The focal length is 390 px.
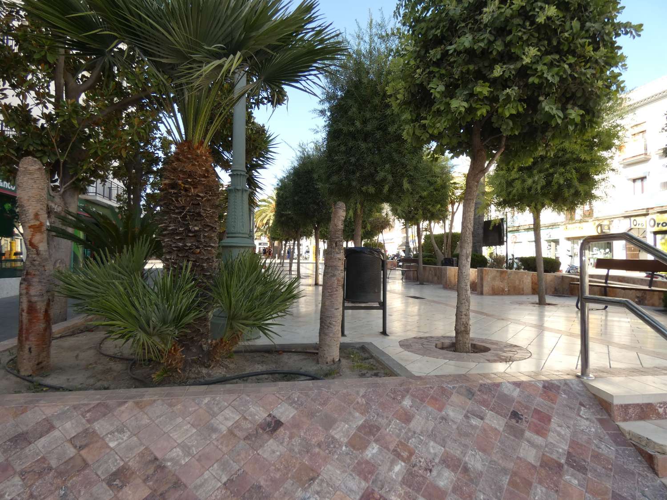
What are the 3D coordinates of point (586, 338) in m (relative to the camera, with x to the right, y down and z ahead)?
(1.96, 0.69, 3.04)

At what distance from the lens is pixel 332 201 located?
9.38 meters

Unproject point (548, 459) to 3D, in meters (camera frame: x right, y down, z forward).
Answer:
(1.24, 1.21, 2.26)

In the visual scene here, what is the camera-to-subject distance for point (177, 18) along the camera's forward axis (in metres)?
2.96

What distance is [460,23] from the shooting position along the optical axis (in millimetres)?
3736

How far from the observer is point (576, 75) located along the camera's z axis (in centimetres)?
353

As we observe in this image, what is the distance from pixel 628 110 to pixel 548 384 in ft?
31.3

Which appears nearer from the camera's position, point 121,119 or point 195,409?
point 195,409

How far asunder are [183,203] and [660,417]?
3699mm

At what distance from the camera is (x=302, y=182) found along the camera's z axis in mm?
13938

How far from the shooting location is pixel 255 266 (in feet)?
10.7

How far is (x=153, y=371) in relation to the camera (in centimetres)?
326

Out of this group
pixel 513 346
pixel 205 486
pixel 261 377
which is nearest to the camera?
pixel 205 486

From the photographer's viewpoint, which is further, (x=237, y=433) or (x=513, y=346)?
(x=513, y=346)

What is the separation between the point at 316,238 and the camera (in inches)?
585

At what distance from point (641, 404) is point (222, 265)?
10.7 feet

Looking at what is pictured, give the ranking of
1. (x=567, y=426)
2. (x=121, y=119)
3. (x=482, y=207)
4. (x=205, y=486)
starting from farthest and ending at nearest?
(x=482, y=207) > (x=121, y=119) > (x=567, y=426) > (x=205, y=486)

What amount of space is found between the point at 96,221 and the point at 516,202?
8.88m

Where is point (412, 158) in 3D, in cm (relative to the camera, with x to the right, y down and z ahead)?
(171, -197, 843)

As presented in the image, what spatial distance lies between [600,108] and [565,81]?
536mm

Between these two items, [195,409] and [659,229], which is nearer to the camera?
[195,409]

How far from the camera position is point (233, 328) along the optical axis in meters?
2.99

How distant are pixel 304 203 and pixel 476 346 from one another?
1014 cm
